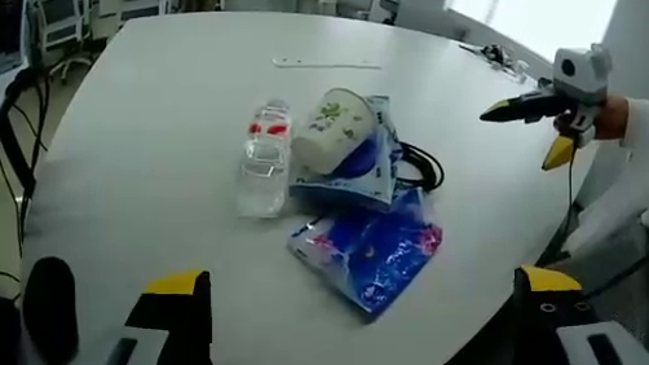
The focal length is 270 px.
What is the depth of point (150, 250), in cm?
17.9
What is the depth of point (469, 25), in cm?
248.4
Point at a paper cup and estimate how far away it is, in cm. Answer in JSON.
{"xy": [344, 121], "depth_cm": 28.2}
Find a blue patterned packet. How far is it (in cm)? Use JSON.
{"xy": [370, 254], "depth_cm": 24.1}
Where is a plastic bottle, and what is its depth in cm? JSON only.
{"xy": [264, 166], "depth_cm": 24.4}
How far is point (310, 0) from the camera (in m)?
3.255
